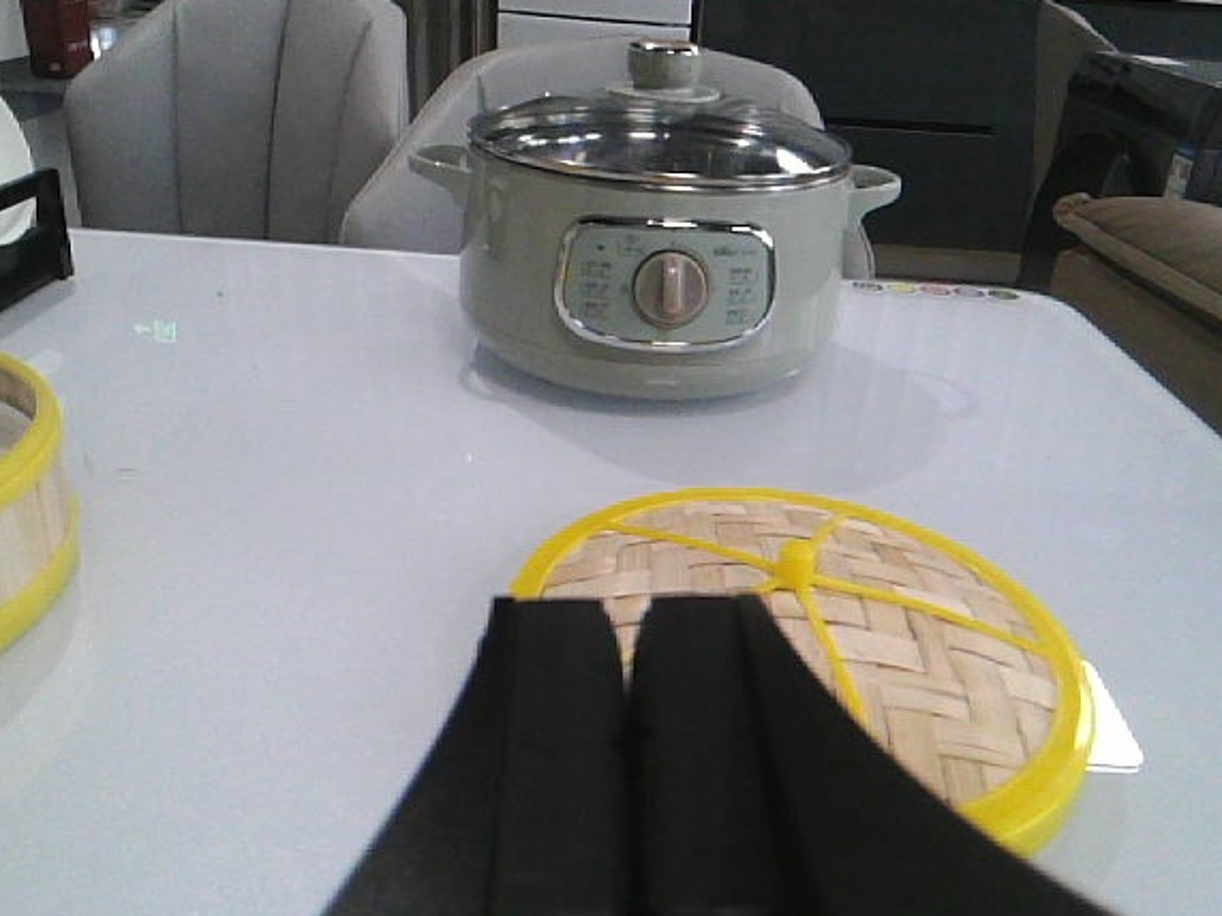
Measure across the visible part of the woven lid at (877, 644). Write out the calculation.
Actual span ≈ 21.1 cm
Endpoints: (599, 513), (1088, 744)
Span in pixels = √((1088 − 599)² + (744 − 513)²) = 541 px
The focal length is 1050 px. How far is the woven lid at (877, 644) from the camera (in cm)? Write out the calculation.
Depth = focal length × actual span ÷ span in pixels = 1050 × 21.1 ÷ 541 = 41.0 cm
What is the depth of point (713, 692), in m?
0.100
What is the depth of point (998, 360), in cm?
74.1
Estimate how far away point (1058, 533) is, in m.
0.525
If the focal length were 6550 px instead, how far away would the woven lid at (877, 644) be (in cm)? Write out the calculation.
Depth = focal length × actual span ÷ span in pixels = 6550 × 21.1 ÷ 541 = 255.5 cm
